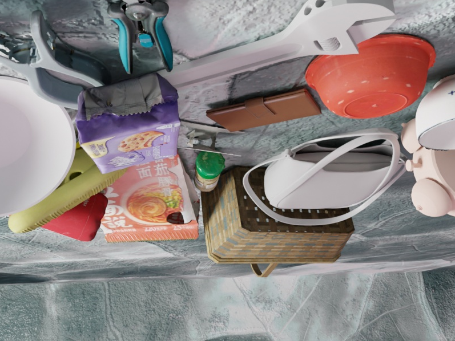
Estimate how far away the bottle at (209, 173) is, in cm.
80.1
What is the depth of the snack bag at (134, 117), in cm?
55.0
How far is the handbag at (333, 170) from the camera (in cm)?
74.6
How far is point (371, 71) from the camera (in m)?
0.513
